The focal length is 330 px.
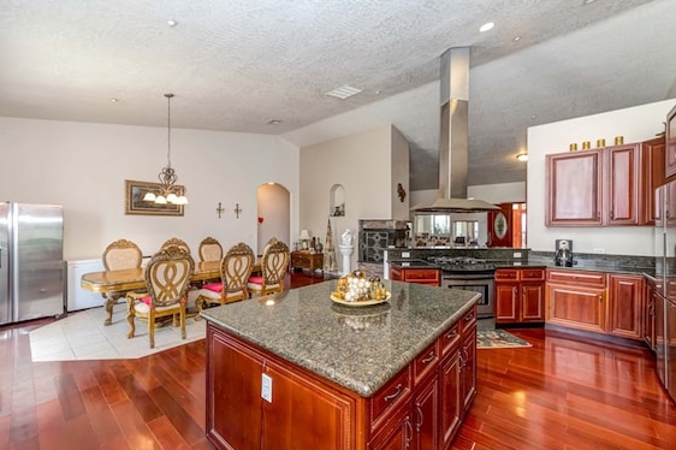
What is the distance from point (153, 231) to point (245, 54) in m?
4.00

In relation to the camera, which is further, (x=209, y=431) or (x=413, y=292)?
(x=413, y=292)

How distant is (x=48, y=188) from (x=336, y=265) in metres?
5.69

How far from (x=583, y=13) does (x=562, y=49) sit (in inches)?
36.6

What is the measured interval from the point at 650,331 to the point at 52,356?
5993mm

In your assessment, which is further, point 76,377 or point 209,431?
point 76,377

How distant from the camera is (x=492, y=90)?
5.63 metres

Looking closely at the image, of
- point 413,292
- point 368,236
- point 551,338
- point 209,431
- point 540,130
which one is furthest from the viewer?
point 368,236

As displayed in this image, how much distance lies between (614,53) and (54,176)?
8327mm

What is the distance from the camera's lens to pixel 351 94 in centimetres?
527

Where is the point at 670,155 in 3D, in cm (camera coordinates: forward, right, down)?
(320, 315, -65)

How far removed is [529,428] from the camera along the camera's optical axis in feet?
7.11

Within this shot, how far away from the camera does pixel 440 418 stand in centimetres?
172

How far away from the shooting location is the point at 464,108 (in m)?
4.32

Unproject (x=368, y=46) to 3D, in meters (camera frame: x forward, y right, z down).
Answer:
(3.66, 0.34, -1.99)

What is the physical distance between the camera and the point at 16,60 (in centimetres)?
323

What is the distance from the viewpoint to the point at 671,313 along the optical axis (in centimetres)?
257

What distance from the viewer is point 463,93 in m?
4.26

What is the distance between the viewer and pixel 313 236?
864 cm

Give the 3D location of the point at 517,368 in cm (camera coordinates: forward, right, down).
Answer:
(306, 166, 133)

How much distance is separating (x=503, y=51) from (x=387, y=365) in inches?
181

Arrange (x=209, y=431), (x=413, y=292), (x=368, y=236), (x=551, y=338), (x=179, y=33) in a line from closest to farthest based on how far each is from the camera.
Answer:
(x=209, y=431)
(x=413, y=292)
(x=179, y=33)
(x=551, y=338)
(x=368, y=236)

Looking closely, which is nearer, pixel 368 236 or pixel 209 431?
pixel 209 431
